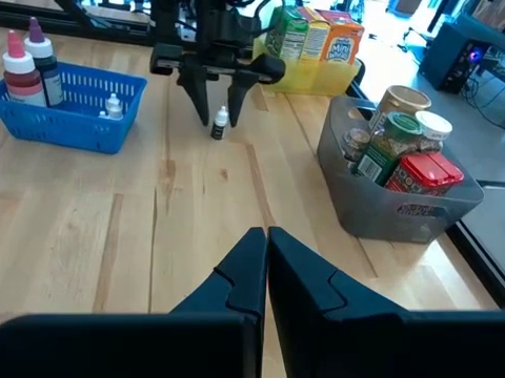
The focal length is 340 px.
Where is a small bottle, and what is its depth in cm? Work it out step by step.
Position in the image: (21, 74)
Edge pixels: (3, 74), (34, 67)
Apparent size = sqrt((34 - 3)^2 + (74 - 67)^2) = 32 px
Physical size ≈ 3.1 cm
Depth = focal length * physical size / apparent size = 340 * 3.1 / 32 = 32.9 cm
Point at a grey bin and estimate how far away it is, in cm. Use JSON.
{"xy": [369, 205], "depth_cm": 36.1}
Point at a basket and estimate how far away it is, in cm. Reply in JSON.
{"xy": [67, 125], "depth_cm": 38.4}
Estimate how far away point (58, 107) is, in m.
0.45
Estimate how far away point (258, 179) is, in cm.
44.0
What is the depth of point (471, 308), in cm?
35.2
